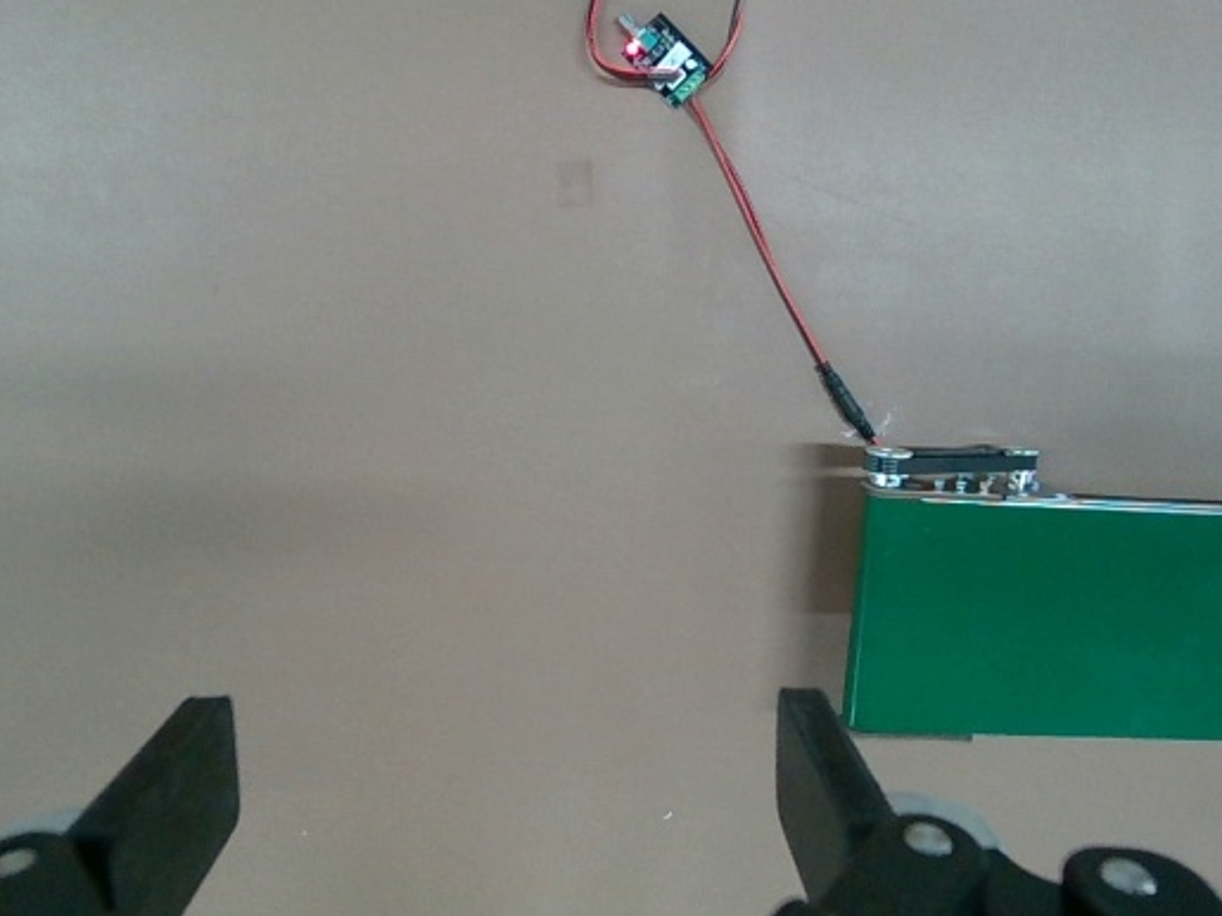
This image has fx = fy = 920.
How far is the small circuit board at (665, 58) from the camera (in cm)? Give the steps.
Real size ≈ 6.3 cm
Edge pixels: (623, 17), (696, 89)
Size in pixels = √((696 - 623)² + (89 - 17)²) = 103 px
Distance = focal length · real size / size in pixels = 920 · 6.3 / 103 = 56.3 cm
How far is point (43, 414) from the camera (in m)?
0.582
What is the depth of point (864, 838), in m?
0.112
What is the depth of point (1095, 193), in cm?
60.2
